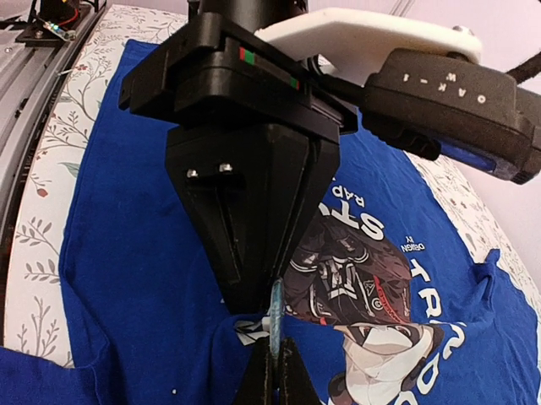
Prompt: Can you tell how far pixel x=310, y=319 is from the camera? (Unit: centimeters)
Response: Pixel x=310, y=319 sits about 16.4 cm away.

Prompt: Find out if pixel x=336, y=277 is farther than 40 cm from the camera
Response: No

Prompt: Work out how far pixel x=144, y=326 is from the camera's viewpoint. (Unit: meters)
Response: Estimated at 0.123 m.

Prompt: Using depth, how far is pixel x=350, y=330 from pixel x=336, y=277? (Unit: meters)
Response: I'd say 0.052 m.

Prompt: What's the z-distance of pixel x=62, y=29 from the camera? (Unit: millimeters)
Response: Estimated at 253 mm.

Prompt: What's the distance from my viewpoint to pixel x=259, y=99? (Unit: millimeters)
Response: It's 81 mm away.

